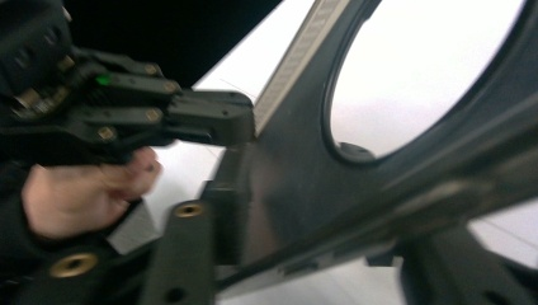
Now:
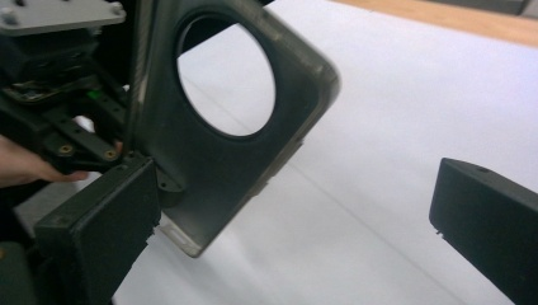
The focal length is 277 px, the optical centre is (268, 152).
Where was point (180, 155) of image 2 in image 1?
moved
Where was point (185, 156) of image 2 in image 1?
moved
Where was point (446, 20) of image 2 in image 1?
out of view
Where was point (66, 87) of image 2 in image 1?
moved
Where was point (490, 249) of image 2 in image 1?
on the gripper
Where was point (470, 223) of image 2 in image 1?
on the gripper
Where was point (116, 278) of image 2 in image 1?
on the gripper
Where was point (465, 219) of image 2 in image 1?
on the gripper
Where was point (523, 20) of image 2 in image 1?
out of view
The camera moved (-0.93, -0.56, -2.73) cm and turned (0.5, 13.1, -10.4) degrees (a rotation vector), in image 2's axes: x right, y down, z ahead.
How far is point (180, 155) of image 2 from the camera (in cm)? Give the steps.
In image 1: it moved, so can't triangulate
Depth by eye ≈ 14.9 cm
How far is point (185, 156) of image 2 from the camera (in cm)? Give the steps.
In image 1: it moved, so can't triangulate
Depth by eye ≈ 14.8 cm
